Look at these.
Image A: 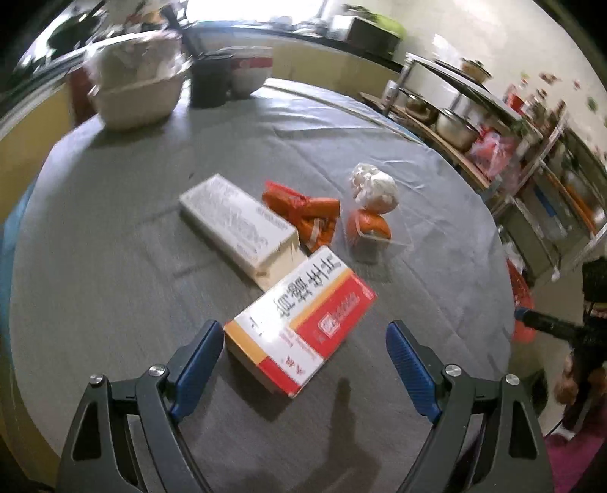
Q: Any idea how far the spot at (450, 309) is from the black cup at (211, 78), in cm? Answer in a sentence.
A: It comes to 48.8 cm.
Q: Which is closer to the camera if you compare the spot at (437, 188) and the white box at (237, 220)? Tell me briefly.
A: the white box at (237, 220)
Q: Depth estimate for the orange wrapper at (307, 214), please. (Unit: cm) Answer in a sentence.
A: The orange wrapper at (307, 214) sits about 19.5 cm away.
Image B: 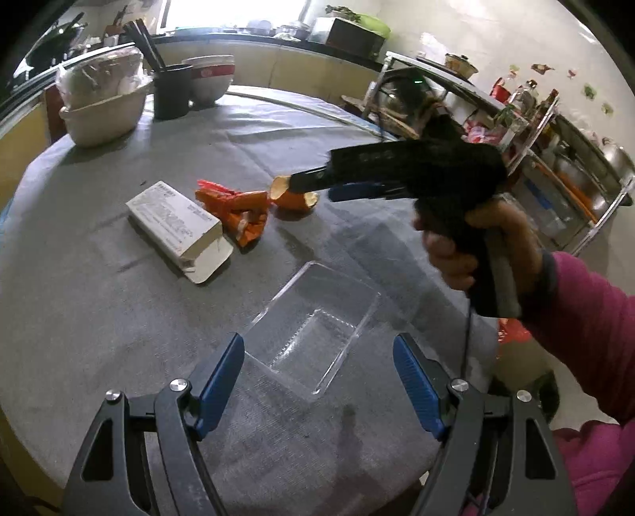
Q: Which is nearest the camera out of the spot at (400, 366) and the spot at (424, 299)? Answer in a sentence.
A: The nearer one is the spot at (400, 366).
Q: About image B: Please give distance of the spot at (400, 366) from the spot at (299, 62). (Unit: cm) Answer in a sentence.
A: They're about 165.0 cm apart.
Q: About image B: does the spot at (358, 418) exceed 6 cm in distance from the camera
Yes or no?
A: yes
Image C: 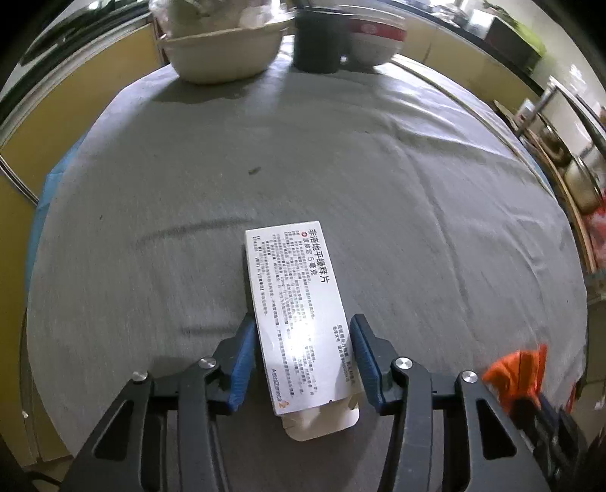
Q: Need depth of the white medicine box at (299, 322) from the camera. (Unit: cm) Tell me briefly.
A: Around 11.2 cm.
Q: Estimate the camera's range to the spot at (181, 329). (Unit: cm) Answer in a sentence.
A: That's 12.2 cm.
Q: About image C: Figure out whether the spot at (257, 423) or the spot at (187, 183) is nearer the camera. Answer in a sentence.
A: The spot at (257, 423) is closest.
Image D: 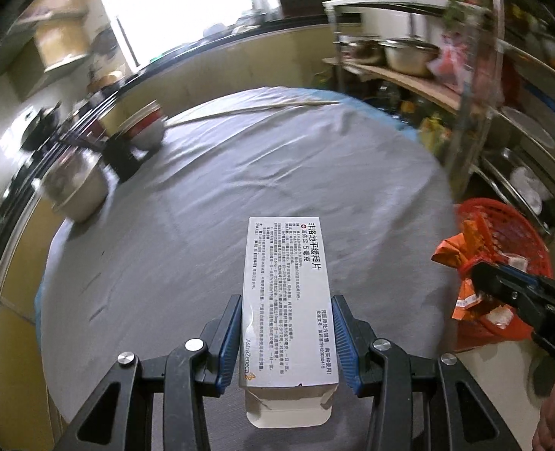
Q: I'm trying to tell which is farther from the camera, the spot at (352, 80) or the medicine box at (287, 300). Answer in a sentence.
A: The spot at (352, 80) is farther.
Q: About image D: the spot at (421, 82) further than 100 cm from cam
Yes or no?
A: no
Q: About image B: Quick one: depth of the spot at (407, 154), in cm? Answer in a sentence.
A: The camera is 13.4 cm from the spot at (407, 154).
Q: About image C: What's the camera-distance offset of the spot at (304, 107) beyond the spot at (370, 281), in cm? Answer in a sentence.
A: The spot at (304, 107) sits 6.2 cm further back.
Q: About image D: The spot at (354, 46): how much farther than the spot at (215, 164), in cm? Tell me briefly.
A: Around 29.0 cm deeper.
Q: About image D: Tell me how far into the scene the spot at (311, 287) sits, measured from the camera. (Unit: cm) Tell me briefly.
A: Maybe 11.6 cm.
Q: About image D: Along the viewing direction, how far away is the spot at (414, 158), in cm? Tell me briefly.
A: 28.1 cm or so.
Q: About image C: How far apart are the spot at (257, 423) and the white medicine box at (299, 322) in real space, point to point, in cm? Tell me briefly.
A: About 6.8 cm apart.
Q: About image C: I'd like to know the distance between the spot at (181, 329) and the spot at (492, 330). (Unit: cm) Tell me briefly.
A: Somewhere around 23.3 cm.
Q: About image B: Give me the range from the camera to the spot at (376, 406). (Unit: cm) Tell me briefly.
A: Depth: 15.9 cm.
